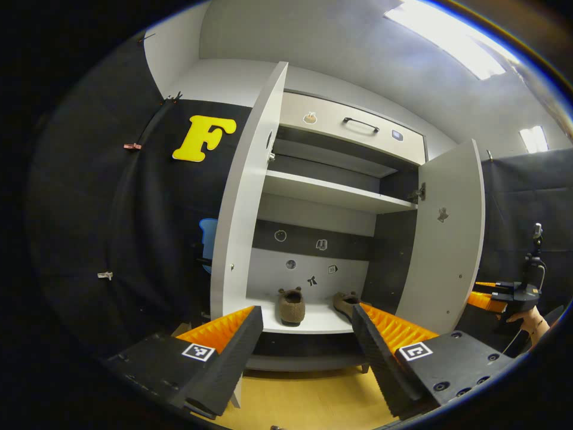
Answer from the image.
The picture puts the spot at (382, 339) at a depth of 76 mm.
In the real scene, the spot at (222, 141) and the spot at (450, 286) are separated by 1120 mm, point to point.
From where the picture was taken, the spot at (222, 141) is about 889 mm away.
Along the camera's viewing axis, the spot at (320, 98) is 499 mm out.
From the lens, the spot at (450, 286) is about 286 mm away.
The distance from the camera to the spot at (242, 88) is 958 mm.
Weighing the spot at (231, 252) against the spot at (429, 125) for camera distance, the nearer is the spot at (231, 252).
